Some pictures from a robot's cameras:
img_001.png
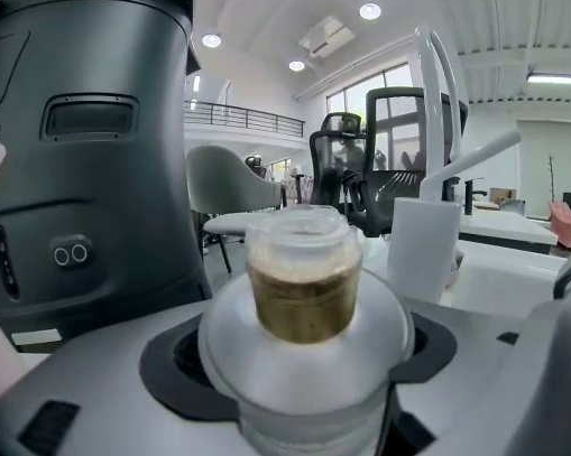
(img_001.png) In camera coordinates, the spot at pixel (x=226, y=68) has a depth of 4.10 metres.
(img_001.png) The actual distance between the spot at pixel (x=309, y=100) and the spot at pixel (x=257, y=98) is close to 2.14 metres.
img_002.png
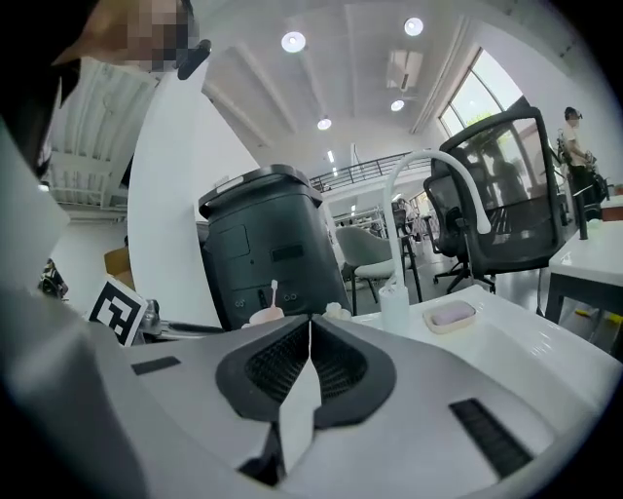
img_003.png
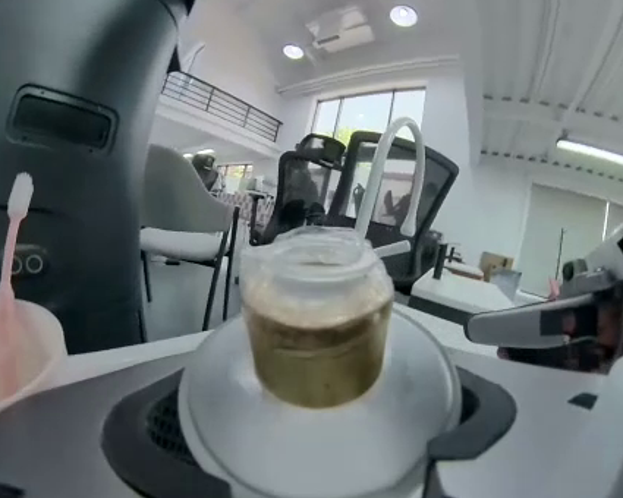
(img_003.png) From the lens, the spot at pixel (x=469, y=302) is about 0.66 metres away.
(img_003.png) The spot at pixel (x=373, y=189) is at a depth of 0.24 metres.
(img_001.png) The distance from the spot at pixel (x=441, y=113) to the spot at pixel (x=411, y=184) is 0.67 metres.
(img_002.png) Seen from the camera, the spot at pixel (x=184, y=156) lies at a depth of 0.48 metres.
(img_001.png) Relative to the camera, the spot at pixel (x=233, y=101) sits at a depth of 4.77 metres.
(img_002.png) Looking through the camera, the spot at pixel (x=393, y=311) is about 0.24 metres away.
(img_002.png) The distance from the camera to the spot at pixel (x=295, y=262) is 0.51 metres.
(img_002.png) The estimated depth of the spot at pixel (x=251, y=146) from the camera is 5.32 metres.
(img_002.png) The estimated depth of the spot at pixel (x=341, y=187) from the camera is 5.60 metres.
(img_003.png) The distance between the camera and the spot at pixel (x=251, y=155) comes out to 6.48 metres.
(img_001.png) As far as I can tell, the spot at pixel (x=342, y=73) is 3.93 metres from the camera.
